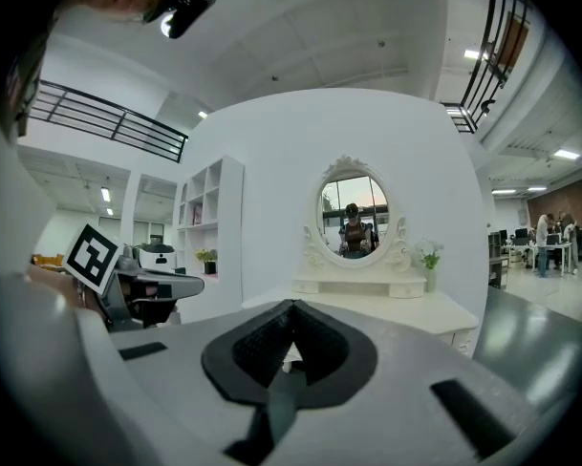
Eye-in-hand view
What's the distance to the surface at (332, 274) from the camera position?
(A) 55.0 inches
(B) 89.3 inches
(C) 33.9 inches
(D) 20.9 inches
(C) 33.9 inches
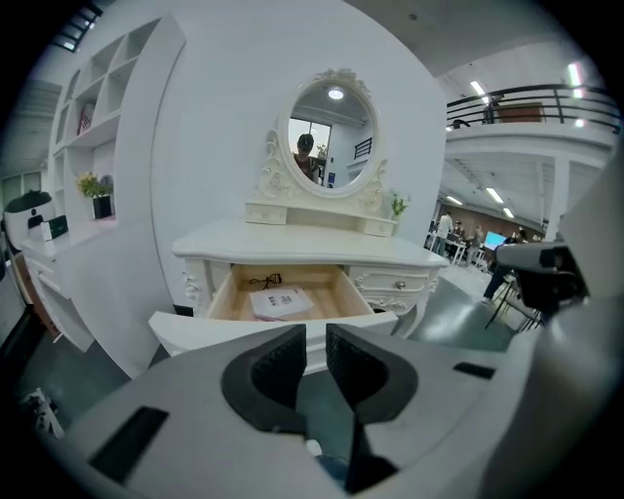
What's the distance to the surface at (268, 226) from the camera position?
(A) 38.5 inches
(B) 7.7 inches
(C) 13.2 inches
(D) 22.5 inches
(D) 22.5 inches
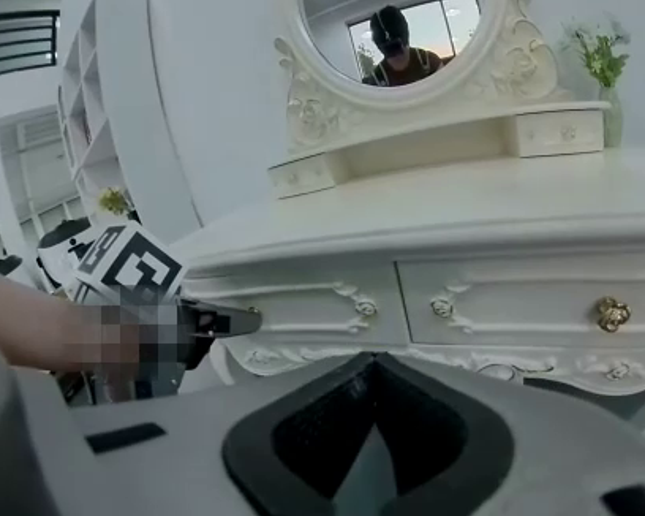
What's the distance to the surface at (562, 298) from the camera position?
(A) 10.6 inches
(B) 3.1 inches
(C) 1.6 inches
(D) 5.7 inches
(D) 5.7 inches
